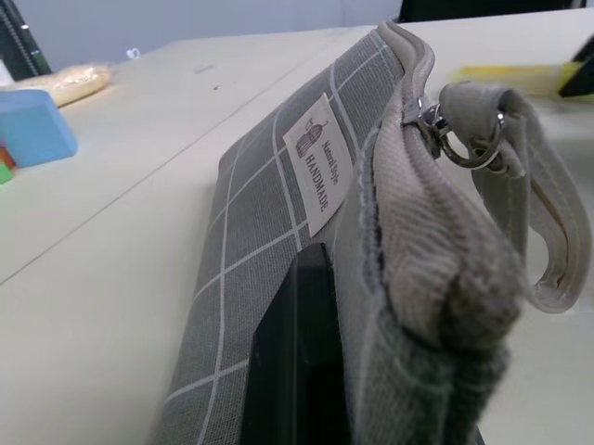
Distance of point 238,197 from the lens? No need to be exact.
Roughly 0.16 metres

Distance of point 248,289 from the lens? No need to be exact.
Roughly 0.12 metres

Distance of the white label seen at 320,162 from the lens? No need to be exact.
Roughly 0.12 metres

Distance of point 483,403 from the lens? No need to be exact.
Roughly 0.05 metres

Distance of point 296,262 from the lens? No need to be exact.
Roughly 0.08 metres

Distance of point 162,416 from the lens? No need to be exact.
Roughly 0.12 metres

